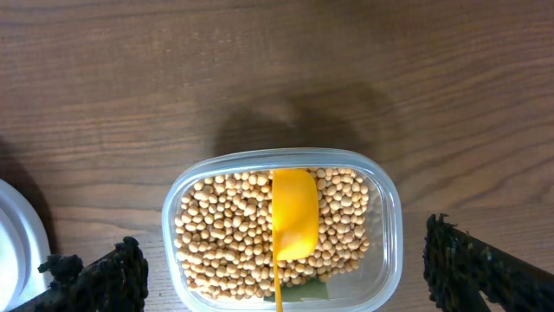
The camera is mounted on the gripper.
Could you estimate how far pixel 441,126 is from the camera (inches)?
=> 9.7 in.
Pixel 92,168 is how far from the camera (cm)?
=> 26.4 cm.
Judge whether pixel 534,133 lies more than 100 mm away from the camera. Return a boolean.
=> True
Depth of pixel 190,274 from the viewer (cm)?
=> 19.9 cm.
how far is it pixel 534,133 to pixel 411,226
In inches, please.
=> 5.2 in.
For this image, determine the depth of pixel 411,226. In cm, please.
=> 26.0 cm.
